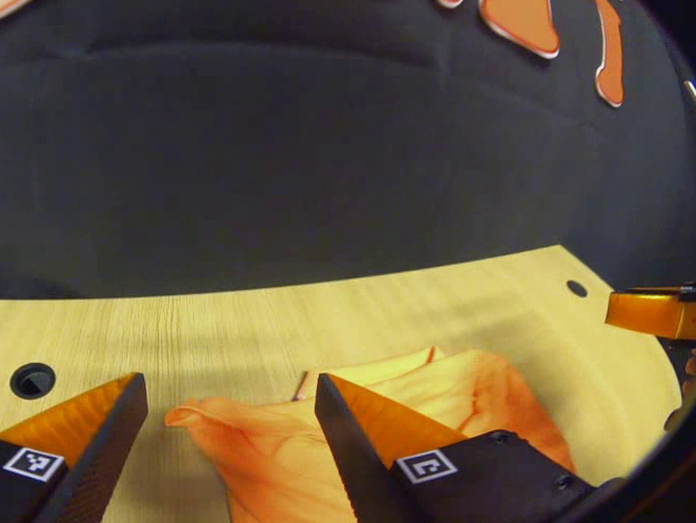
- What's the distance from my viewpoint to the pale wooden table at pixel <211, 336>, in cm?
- around 33.8cm
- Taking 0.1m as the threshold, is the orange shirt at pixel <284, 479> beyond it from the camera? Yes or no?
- yes
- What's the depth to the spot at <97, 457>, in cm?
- around 6.4cm
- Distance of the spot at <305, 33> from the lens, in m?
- around 0.214m
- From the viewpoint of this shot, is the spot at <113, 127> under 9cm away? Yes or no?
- no
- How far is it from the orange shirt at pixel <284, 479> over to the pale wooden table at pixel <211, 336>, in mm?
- around 195mm
